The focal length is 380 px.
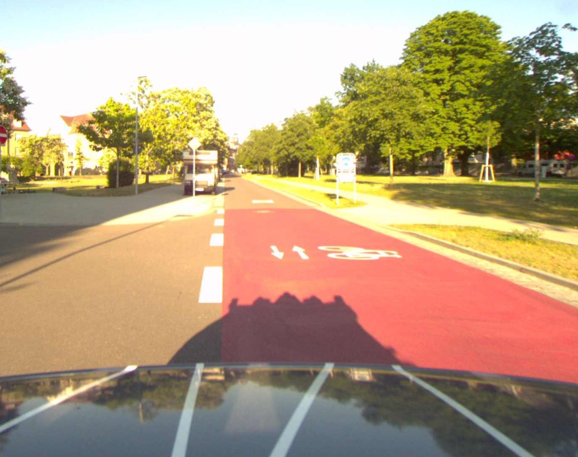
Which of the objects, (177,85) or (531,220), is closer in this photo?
(531,220)

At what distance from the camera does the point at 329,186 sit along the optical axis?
102ft

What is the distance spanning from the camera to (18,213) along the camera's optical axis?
12303 mm

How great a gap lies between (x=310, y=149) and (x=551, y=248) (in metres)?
44.5

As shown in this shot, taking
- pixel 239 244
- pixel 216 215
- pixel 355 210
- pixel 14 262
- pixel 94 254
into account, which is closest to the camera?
pixel 14 262

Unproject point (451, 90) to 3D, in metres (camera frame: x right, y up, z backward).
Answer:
(17.18, 15.34, -45.53)

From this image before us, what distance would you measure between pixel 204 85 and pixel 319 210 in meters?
50.7

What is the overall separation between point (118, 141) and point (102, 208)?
30.5 feet

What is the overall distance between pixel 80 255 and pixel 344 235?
6055mm

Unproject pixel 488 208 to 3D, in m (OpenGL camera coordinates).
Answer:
(6.37, 0.82, -14.76)

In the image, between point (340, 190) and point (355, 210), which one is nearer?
point (355, 210)

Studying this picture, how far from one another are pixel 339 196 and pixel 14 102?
17.2 meters

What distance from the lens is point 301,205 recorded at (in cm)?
1831

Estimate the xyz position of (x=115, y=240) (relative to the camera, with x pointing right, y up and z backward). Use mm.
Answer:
(-4127, -328, -8545)

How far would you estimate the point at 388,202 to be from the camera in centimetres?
1825

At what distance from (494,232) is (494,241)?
1281 mm

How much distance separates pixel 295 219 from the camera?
13.1 metres

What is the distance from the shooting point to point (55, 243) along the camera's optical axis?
26.1ft

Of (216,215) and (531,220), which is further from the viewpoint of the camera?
(216,215)

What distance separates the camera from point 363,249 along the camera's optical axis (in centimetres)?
811

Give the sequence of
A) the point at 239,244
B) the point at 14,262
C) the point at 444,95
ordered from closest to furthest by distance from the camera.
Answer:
the point at 14,262, the point at 239,244, the point at 444,95

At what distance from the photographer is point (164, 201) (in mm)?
18235

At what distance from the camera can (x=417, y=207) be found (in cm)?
1626
